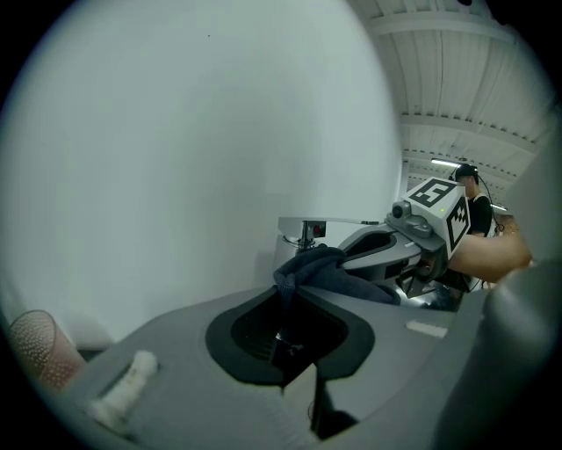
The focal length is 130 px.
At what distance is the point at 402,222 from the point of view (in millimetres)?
147

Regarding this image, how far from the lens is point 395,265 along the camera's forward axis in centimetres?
11.8

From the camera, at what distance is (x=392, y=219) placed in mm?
167

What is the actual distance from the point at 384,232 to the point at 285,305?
0.169 m

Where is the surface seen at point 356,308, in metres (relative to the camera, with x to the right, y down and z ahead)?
(0.041, 0.048, 0.062)

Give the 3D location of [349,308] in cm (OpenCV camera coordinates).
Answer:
(3.7, 4.8, 6.2)

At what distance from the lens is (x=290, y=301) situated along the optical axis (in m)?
0.092

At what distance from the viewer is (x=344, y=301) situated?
0.072 metres

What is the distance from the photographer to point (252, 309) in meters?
0.069

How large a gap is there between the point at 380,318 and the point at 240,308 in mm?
74

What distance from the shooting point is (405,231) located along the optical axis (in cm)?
14.2

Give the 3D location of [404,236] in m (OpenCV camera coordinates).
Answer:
(0.162, 0.018, 0.139)

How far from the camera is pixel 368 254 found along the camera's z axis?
0.139 meters

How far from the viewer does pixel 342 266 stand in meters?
0.138
